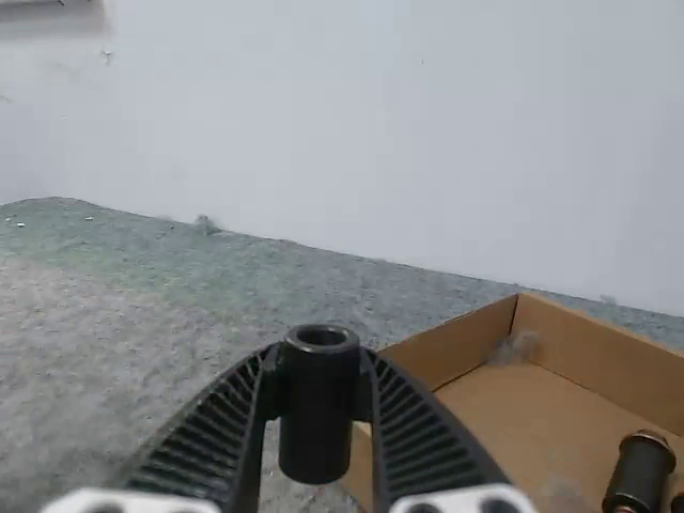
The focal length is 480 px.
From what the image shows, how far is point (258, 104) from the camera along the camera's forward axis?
1.679 ft

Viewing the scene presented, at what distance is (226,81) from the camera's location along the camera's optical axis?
0.521 meters

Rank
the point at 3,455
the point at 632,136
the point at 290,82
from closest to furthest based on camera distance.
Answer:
the point at 3,455
the point at 632,136
the point at 290,82

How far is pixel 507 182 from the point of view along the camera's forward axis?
0.421 metres

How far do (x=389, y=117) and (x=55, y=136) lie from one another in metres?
0.497

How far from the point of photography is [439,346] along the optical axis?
0.281 metres

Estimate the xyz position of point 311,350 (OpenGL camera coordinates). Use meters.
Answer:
(-0.009, -0.022, -0.112)

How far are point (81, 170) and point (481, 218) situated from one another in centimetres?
54.6

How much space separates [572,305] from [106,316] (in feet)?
1.231

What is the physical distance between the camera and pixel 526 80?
1.281 feet

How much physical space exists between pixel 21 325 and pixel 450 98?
38.2 cm

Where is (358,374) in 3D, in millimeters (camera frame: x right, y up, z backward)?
(2, -29, -119)

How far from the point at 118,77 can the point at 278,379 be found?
0.592 m

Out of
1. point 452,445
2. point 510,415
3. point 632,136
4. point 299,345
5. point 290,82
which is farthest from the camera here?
point 290,82

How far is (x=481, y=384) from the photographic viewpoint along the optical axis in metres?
0.300

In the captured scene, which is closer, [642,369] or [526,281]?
[642,369]

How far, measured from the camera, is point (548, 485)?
0.743 feet

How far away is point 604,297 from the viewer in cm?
41.5

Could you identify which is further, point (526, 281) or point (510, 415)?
point (526, 281)

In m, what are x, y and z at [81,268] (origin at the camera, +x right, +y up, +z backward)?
(-0.258, -0.011, -0.461)

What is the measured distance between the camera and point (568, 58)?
373 millimetres

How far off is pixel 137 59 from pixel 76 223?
217mm

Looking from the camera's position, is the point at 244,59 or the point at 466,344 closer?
the point at 466,344
